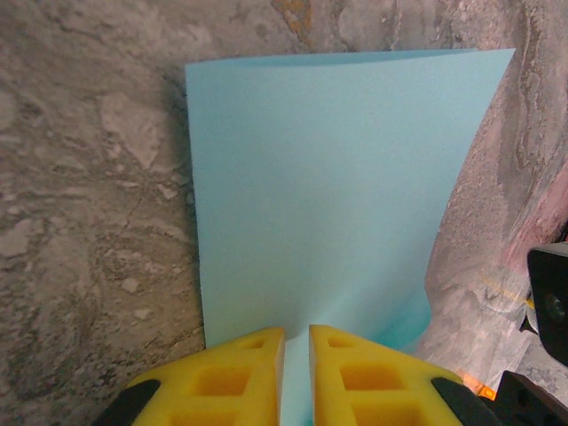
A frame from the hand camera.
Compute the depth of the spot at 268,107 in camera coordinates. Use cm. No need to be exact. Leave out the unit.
6
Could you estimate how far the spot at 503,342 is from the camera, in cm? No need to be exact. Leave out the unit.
36
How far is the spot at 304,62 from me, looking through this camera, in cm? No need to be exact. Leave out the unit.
6
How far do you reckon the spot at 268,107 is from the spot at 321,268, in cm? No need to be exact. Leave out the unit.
5
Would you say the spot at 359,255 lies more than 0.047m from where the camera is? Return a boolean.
true
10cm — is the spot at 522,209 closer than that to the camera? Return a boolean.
false
